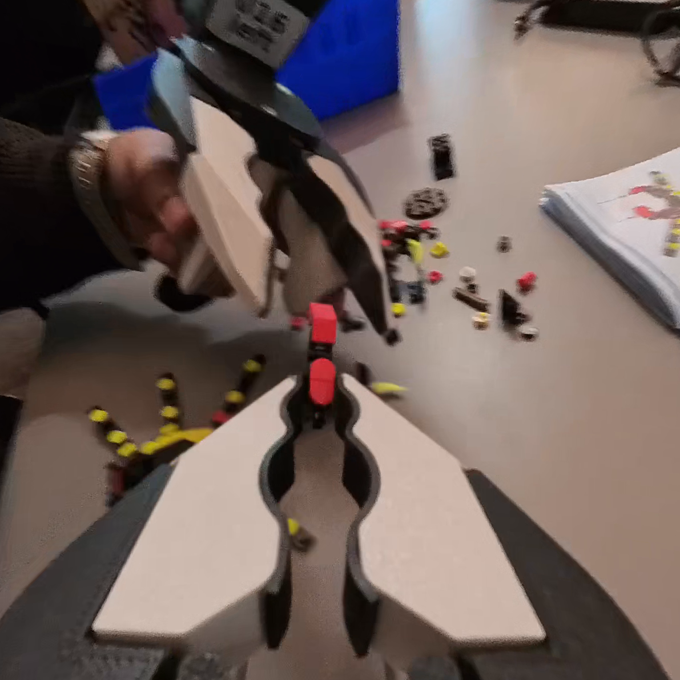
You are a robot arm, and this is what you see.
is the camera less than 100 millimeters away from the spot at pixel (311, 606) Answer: No.
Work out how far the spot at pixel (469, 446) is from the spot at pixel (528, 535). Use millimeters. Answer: Estimated: 147 millimeters.
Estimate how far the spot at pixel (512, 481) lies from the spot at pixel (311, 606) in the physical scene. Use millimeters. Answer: It's about 105 millimeters.
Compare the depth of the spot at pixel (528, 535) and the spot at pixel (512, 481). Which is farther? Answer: The spot at pixel (512, 481) is further.
